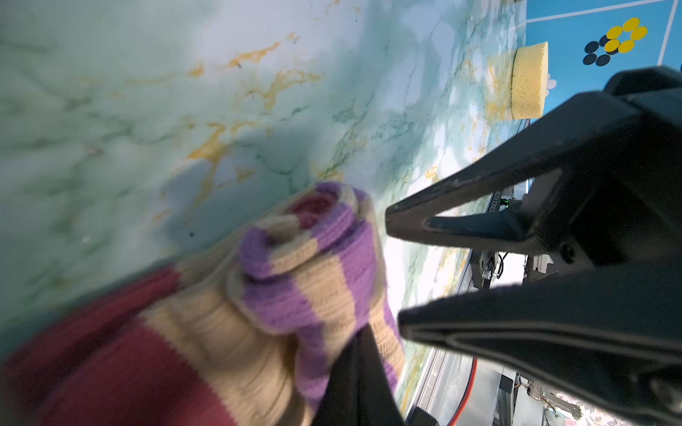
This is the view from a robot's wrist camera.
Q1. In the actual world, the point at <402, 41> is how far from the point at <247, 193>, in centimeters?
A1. 11.1

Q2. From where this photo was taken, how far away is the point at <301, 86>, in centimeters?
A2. 8.3

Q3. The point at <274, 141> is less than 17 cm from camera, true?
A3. yes

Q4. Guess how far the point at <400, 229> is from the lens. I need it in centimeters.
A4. 9.4

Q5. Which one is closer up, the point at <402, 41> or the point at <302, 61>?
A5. point at <302, 61>

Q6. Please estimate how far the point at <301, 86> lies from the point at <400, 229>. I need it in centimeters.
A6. 6.1

